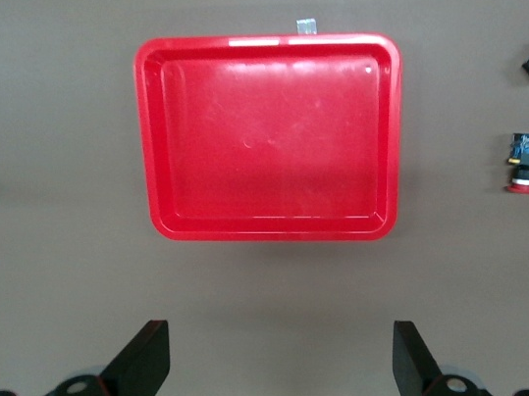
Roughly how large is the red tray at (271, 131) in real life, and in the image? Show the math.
Actual span ≈ 33.0 cm
Edge pixels: (142, 137), (398, 137)
Span in pixels = 398 - 142 = 256 px
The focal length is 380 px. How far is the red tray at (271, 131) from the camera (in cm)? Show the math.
Depth = focal length × actual span / span in pixels = 380 × 33.0 / 256 = 49.0 cm
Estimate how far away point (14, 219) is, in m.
0.554
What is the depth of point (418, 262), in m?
0.544
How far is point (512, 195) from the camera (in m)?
0.517
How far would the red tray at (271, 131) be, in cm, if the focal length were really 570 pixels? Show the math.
Depth = focal length × actual span / span in pixels = 570 × 33.0 / 256 = 73.5 cm
